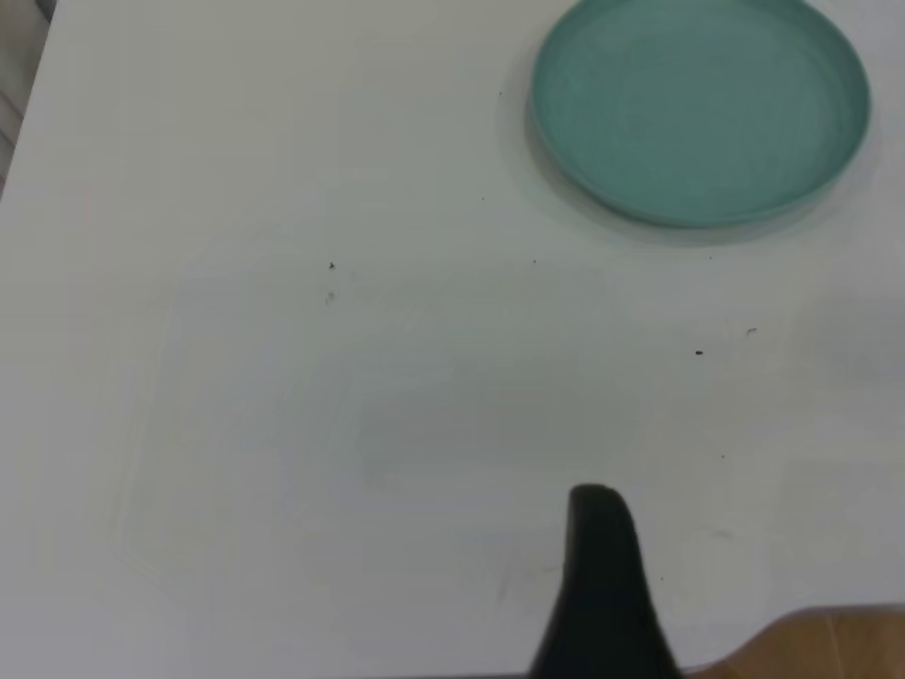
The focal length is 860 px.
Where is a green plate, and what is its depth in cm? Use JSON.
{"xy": [700, 106], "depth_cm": 54.9}
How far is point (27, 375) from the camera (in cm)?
49.2
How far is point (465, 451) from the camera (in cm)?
45.6
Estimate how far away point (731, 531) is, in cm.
42.9
